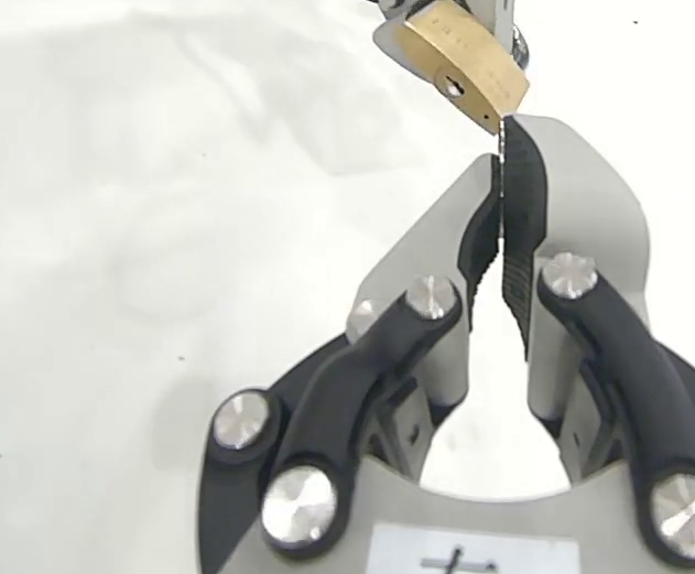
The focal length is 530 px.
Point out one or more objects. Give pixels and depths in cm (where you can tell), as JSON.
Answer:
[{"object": "brass lock", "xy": [468, 62], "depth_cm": 15.9}, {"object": "key", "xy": [505, 137]}]

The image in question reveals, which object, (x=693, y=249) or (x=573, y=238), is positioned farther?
(x=693, y=249)

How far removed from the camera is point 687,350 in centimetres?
32.2

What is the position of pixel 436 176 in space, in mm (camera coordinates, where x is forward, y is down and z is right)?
(322, -67, 56)

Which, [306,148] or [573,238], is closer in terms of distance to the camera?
[573,238]

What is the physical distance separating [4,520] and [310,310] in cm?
17.3

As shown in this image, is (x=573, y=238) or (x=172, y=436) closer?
(x=573, y=238)

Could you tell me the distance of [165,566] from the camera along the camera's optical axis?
30.4 centimetres

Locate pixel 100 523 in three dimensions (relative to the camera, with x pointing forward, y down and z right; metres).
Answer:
(0.306, 0.112, -0.116)

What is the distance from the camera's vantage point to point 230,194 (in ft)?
1.04

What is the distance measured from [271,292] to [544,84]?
0.23 m

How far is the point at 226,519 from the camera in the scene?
0.259 feet

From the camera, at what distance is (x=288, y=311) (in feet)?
1.03

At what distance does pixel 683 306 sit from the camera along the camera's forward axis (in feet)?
1.06

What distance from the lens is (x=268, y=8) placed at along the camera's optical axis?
1.075 ft

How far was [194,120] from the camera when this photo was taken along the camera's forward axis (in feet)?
1.05

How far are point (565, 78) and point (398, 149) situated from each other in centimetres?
13.7

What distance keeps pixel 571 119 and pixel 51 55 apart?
331 mm
